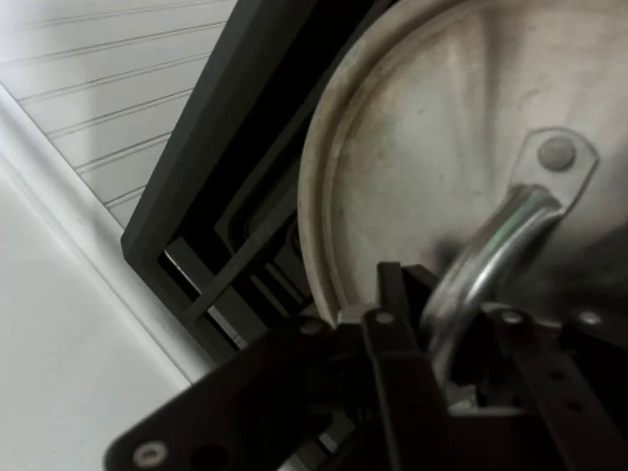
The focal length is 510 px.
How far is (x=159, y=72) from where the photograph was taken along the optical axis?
61.6cm

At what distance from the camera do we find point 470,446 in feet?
0.283

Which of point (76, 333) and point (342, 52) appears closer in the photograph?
point (342, 52)

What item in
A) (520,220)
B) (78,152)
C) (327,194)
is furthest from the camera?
(78,152)

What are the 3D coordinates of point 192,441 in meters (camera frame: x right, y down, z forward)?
(-0.020, 0.035, 0.086)

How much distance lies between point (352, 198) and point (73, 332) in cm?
31.0

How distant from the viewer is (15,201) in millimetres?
449

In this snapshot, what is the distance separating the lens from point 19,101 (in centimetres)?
49.3

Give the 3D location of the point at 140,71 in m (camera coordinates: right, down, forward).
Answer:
(-0.203, -0.193, 0.600)

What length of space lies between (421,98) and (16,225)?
1.268ft

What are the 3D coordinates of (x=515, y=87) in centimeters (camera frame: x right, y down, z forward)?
(6.7, -4.9, 17.0)

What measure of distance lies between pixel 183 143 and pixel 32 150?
27.2 cm

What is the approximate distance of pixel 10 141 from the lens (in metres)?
0.464

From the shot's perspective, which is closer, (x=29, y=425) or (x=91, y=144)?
(x=29, y=425)

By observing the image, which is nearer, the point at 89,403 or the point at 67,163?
the point at 89,403

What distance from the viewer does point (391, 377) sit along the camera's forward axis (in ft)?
0.314

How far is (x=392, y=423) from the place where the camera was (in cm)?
8.3

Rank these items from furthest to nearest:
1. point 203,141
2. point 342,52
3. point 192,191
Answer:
point 192,191
point 203,141
point 342,52

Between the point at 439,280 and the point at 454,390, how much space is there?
1.32 inches

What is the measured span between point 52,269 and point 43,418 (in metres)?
0.124

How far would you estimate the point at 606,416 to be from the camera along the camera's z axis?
0.084 meters

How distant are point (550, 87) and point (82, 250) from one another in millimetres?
404

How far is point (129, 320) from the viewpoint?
446mm
